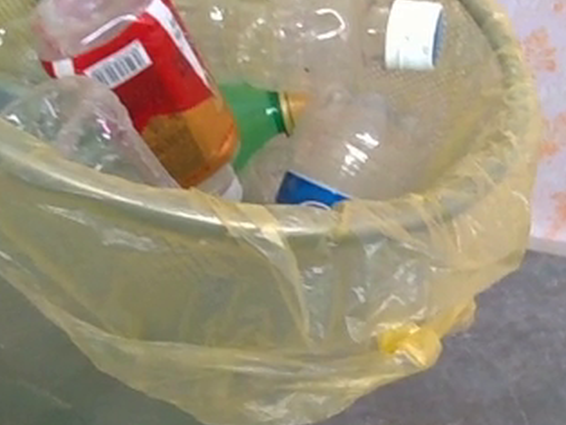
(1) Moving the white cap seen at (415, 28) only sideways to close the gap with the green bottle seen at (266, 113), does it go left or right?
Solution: left
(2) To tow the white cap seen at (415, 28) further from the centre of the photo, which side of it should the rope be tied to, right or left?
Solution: right
